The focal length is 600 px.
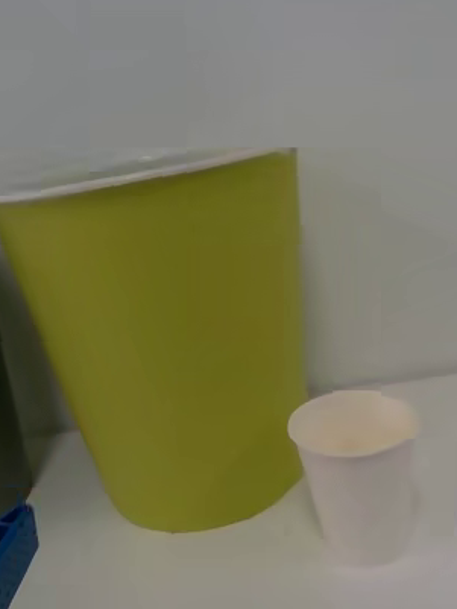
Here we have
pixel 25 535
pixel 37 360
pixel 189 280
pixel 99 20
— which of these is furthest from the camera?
pixel 37 360

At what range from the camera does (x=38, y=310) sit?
1.196 ft

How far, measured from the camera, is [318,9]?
0.45m

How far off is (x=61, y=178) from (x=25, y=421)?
0.769 ft

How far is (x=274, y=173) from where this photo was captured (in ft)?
1.11

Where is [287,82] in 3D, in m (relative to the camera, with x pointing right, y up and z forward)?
(0.045, 0.168, 0.462)

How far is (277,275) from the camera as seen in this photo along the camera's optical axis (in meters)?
0.36

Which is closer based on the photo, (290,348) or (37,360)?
(290,348)

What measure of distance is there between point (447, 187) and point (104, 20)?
11.59 inches

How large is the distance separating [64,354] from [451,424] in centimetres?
29.8

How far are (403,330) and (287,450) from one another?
0.19m

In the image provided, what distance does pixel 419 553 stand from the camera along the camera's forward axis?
0.33m

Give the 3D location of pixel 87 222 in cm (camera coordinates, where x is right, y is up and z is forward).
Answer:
(-7.1, 4.1, 30.9)

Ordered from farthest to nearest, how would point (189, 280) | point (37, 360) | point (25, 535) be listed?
point (37, 360) → point (189, 280) → point (25, 535)

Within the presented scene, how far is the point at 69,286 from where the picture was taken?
1.092 feet

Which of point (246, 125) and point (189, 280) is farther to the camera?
point (246, 125)

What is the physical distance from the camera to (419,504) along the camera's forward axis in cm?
37.1

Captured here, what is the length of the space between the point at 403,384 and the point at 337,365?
0.06 metres

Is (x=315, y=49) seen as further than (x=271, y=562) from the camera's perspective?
Yes

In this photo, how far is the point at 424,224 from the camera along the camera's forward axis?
496 millimetres

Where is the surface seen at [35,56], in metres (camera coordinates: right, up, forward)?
(-0.144, 0.185, 0.464)

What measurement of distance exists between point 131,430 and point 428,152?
317mm

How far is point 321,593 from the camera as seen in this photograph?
316 mm
